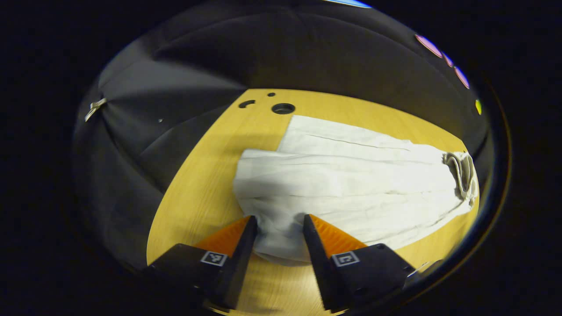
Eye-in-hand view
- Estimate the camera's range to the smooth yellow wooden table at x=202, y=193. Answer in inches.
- Estimated at 6.6 inches.
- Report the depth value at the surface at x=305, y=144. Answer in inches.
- Its depth is about 8.2 inches.
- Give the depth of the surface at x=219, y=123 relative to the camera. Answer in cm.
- I'd say 26.2 centimetres.
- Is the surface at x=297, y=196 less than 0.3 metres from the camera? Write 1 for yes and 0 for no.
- 1
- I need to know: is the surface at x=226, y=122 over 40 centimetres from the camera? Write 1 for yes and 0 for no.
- 0
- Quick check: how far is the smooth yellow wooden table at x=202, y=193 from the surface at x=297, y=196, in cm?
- I'd say 12.7 centimetres.
